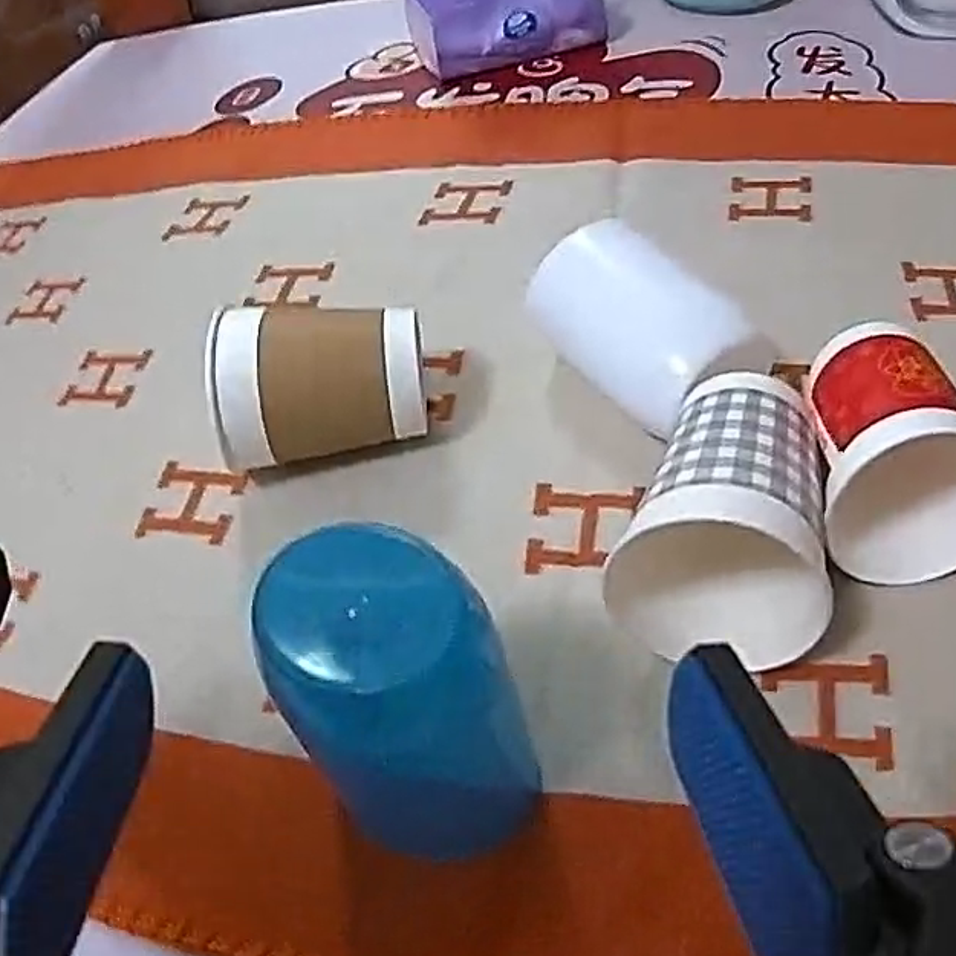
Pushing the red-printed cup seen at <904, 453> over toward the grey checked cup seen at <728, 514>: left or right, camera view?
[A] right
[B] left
B
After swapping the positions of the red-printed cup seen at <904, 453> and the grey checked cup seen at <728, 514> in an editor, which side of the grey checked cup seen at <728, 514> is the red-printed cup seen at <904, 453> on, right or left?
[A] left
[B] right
A
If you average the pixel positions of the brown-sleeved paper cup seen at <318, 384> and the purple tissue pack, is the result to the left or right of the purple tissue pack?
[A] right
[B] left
B
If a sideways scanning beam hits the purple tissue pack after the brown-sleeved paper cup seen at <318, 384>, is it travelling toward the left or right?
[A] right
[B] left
A
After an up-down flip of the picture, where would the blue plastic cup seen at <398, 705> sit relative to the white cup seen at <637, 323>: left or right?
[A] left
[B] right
A
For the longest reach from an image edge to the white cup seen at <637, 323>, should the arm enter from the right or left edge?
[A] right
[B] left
B
